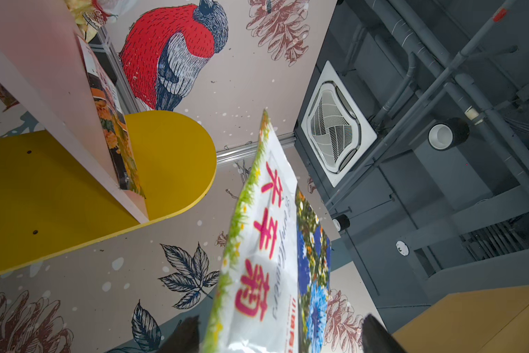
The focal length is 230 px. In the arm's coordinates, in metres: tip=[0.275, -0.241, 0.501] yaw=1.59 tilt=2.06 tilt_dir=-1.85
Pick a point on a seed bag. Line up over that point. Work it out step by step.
Seed bag: at (267, 322)
Where the gripper would land: (269, 331)
Offset right in the image ≈ -0.003 m
Offset up in the image ≈ -0.001 m
Image right, in the arm's axes = (cos(yaw), sin(yaw)) = (cos(1.59), sin(1.59)) = (-0.019, 1.000)
Image up, in the arm's axes = (-sin(yaw), cos(yaw)) = (-1.000, -0.019)
Move = offset right * image right + offset up * image up = -0.003 * (-0.019, 1.000) + (-0.001) * (-1.000, -0.019) = (0.001, -0.003) m
Target = tip + move = (0.275, -0.241) + (0.001, -0.003) = (0.276, -0.244) m
Length of the move = sqrt(0.001^2 + (-0.003)^2) = 0.003 m
Lined up before the move (within 0.02 m)? 0.003 < 0.02, so yes
